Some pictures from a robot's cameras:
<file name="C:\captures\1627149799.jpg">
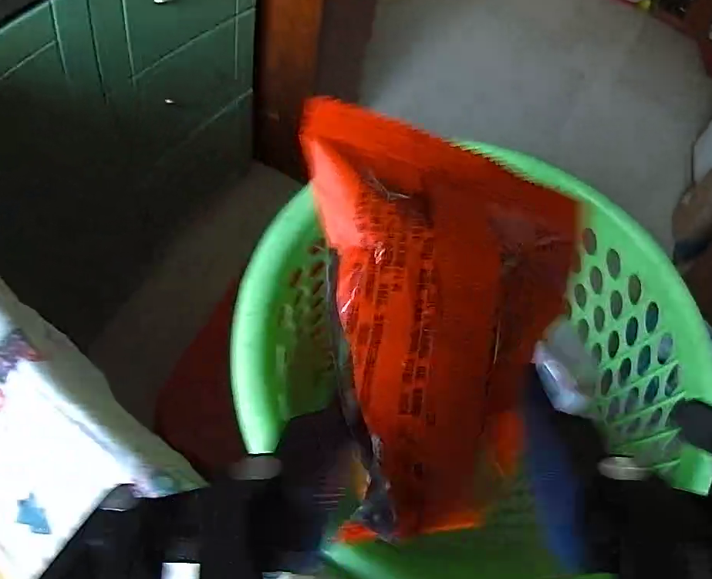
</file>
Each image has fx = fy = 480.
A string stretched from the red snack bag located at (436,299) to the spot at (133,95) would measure 78.1 cm.
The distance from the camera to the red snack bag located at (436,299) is 11.4 cm.
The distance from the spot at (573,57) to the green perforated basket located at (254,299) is 238.2 cm.
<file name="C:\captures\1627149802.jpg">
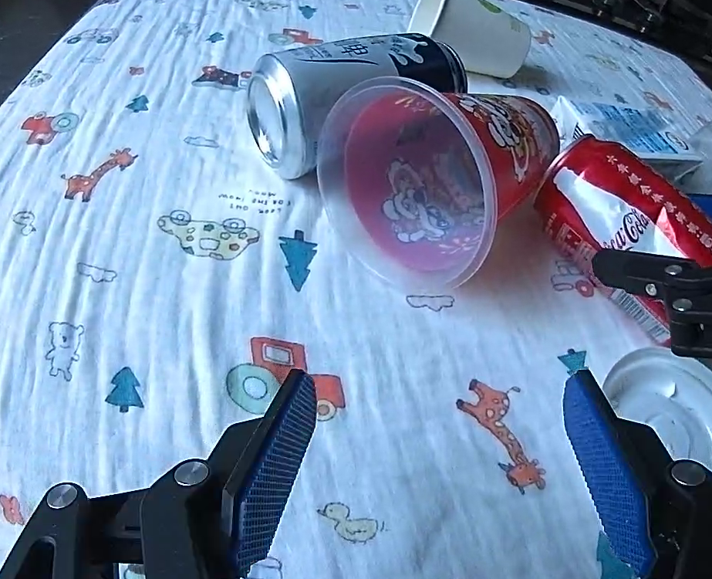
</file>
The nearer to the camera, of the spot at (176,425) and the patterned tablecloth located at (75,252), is the spot at (176,425).
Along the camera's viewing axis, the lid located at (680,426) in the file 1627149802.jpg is 17.8 cm out.
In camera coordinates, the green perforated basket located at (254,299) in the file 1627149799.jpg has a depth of 21.3 cm.
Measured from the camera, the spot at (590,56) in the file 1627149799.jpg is 203.9 cm away.
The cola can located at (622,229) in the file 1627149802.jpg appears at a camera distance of 19.1 cm.
